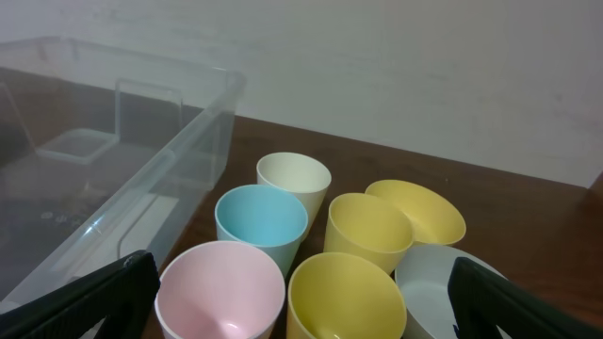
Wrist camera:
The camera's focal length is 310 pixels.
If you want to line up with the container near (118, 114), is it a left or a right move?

From what I can see, left.

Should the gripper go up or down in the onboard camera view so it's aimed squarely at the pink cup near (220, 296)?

The gripper should go down.

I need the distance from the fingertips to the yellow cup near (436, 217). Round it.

0.35 metres from the fingertips.

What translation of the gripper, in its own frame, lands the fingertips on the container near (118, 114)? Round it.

Move the gripper 0.26 metres left, 0.04 metres down and 0.36 metres forward.

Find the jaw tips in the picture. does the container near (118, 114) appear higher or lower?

The container near (118, 114) is higher in the picture.

